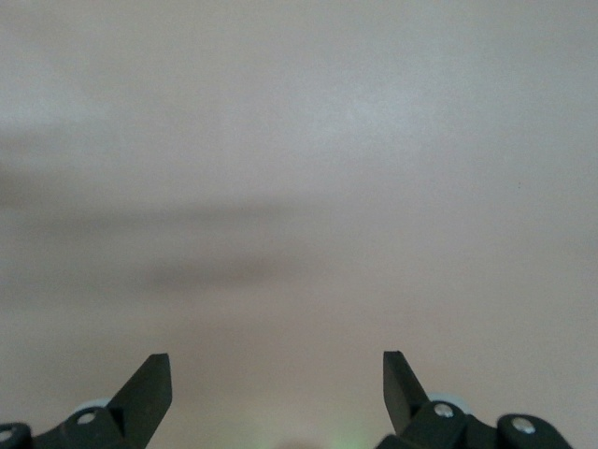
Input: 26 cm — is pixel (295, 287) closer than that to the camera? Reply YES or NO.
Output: NO.
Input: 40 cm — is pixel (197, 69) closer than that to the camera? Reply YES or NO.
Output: NO.
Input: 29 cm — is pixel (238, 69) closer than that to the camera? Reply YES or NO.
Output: NO.
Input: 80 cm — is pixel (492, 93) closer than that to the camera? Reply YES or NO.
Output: YES.
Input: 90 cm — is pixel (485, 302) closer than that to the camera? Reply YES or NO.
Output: YES.
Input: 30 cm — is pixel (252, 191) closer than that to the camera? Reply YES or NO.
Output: NO.
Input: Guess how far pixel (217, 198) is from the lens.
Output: 59.6 cm.
